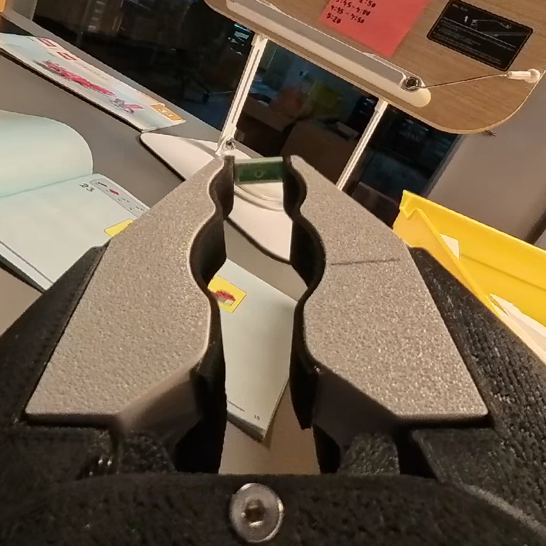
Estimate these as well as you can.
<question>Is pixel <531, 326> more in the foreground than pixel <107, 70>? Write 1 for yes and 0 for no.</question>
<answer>1</answer>
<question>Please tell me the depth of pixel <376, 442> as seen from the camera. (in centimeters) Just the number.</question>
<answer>6.5</answer>
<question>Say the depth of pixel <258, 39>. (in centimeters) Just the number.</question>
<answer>41.9</answer>
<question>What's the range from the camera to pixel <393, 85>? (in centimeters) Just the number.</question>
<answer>34.5</answer>
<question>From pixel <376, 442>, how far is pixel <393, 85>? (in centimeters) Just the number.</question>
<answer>34.1</answer>
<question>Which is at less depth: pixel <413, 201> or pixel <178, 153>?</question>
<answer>pixel <413, 201></answer>
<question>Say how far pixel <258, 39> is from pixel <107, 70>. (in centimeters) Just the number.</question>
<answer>29.8</answer>
